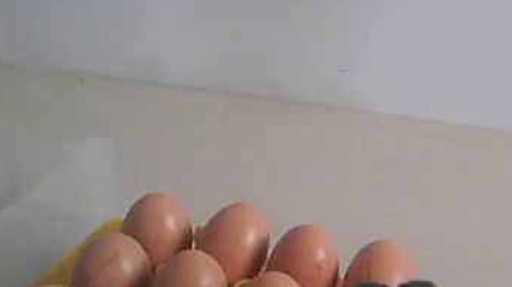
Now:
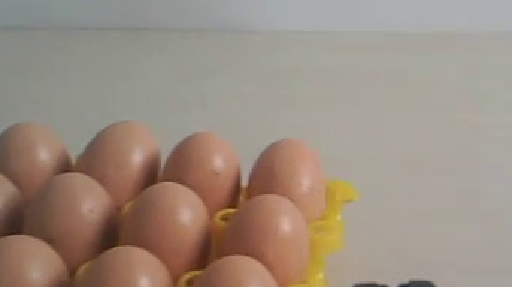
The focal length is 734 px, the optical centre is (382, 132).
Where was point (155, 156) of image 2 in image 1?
[266, 240]
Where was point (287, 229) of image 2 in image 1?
out of view
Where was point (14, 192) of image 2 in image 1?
[144, 259]
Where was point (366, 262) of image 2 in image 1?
out of view
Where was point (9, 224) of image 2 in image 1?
out of view
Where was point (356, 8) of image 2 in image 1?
[456, 101]
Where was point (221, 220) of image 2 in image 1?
out of view
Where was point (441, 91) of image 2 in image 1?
out of view
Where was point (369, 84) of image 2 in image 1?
[461, 179]
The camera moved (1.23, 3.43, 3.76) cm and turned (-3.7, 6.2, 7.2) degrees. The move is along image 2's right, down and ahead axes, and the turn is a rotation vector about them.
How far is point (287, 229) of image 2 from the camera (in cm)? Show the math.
In image 1: out of view, so can't triangulate
Estimated depth: about 33.9 cm
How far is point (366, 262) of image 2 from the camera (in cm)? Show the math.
In image 1: out of view, so can't triangulate
Estimated depth: about 42.0 cm
